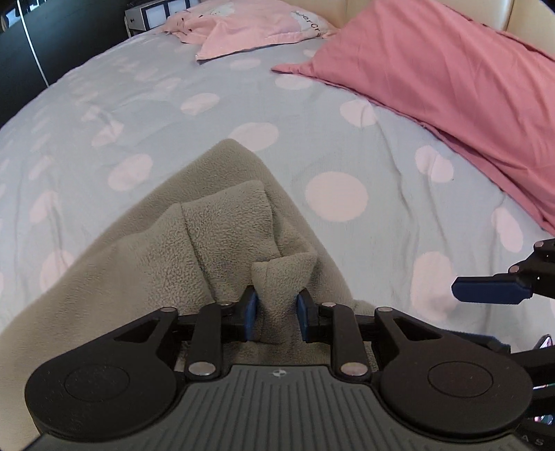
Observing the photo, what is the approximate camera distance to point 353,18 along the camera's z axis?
430 millimetres

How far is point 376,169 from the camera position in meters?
0.32

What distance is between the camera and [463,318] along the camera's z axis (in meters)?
0.21

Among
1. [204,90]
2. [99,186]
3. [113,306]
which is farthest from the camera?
[204,90]

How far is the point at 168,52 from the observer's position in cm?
60.8

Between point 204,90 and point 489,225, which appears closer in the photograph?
point 489,225

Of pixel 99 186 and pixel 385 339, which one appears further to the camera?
pixel 99 186

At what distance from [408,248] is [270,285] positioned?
18.5 cm

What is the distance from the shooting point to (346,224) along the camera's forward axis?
0.27 metres

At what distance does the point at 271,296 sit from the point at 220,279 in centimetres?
3.4

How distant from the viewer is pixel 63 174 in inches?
13.05

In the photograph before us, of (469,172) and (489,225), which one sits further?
(469,172)

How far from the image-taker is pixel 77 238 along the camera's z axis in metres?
0.26

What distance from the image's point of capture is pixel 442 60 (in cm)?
31.5

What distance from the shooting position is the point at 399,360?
60 millimetres

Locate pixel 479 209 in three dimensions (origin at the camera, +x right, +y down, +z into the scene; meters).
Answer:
(0.280, -0.027, 0.287)

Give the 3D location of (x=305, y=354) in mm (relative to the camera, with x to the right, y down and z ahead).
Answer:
(15, 79, 148)

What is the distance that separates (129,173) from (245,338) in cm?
33.1

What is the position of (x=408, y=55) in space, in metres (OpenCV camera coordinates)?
(0.232, -0.317, 0.350)

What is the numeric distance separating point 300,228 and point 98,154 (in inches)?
15.55

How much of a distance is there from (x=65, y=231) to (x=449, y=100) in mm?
636

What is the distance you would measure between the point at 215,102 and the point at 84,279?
380 mm

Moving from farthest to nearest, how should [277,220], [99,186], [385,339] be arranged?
[99,186] → [277,220] → [385,339]
